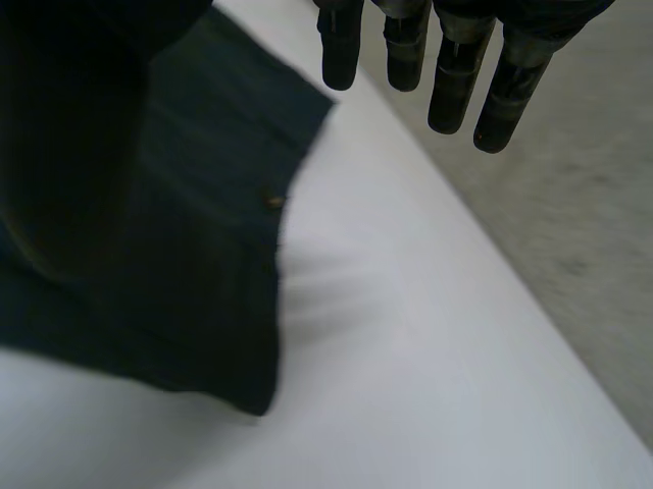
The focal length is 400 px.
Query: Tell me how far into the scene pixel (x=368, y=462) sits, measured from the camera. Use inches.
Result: Pixel (x=368, y=462) sits about 9.0 in away.
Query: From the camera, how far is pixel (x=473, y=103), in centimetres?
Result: Approximately 63.9 cm.
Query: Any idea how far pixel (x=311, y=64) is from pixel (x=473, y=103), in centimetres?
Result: Around 26.5 cm.
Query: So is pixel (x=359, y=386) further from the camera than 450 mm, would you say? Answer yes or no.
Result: no
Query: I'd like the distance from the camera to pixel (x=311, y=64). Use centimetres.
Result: Looks like 62.0 cm.
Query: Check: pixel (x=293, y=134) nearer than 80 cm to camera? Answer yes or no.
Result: yes
